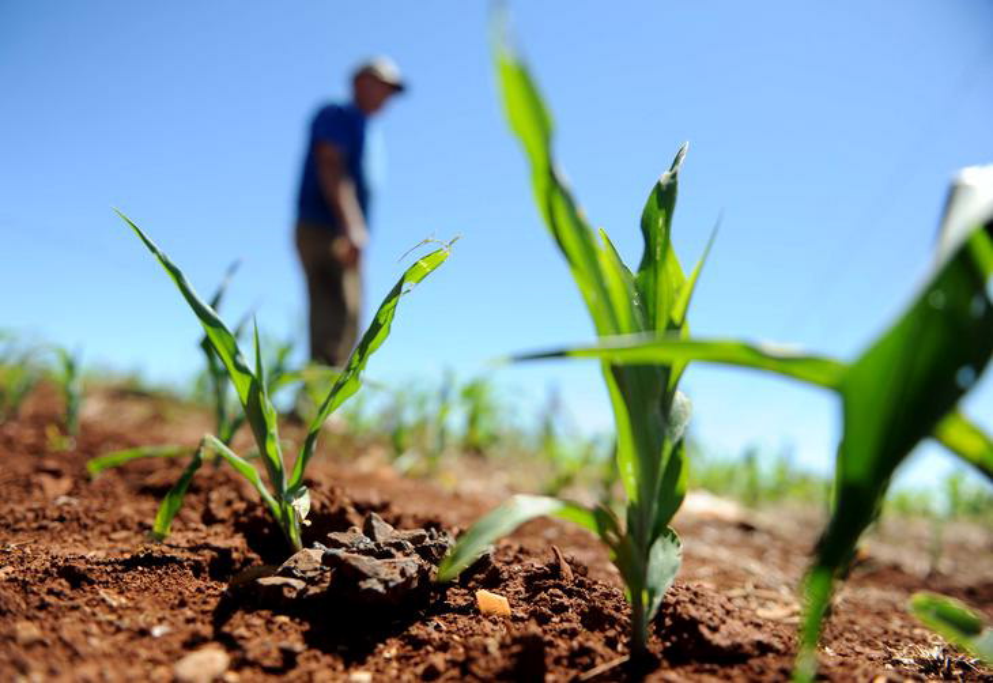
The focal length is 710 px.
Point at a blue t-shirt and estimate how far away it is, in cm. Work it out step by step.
Location: (352, 151)
Opposite edges: (318, 225), (347, 105)
Apparent size = √((347 - 318)² + (225 - 105)²) = 123 px
Physical size ≈ 66.0 cm
Distance = focal length × physical size / apparent size = 710 × 66.0 / 123 = 381.0 cm
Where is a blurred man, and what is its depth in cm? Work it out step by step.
Location: (340, 210)
Opposite edges: (321, 362), (359, 65)
Apparent size = √((359 - 321)² + (362 - 65)²) = 299 px
Physical size ≈ 162.0 cm
Distance = focal length × physical size / apparent size = 710 × 162.0 / 299 = 384.7 cm
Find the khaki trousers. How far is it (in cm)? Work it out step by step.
Location: (329, 295)
Opposite edges: (316, 226), (342, 365)
Apparent size = √((342 - 316)² + (365 - 226)²) = 141 px
Physical size ≈ 77.5 cm
Distance = focal length × physical size / apparent size = 710 × 77.5 / 141 = 390.2 cm
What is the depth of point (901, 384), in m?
0.815
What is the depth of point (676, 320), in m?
1.024
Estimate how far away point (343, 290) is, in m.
3.910
